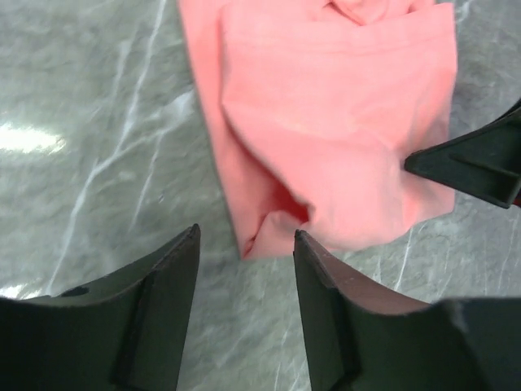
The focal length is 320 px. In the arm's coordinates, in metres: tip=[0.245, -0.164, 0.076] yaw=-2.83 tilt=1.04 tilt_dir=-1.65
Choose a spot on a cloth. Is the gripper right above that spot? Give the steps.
Cloth: pixel (321, 91)
Where the gripper would land: (195, 228)
Offset right in the picture ≈ 0.087 m
Offset up in the picture ≈ 0.100 m
Picture right, in the arm's axes = (cos(yaw), sin(yaw)) = (cos(-2.83), sin(-2.83)) = (-0.952, -0.307)
Picture up, in the arm's axes = (-sin(yaw), cos(yaw)) = (0.307, -0.952)
Move = offset right × picture right + offset up × picture up = 0.087 × (-0.952, -0.307) + 0.100 × (0.307, -0.952) = (-0.052, -0.122) m
Goal = tip + move = (0.245, -0.164) + (-0.052, -0.122) = (0.193, -0.286) m
Length of the move = √((-0.052)² + (-0.122)²) = 0.133 m
Lined up (within 0.02 m)? 0.133 ≥ 0.02, so no
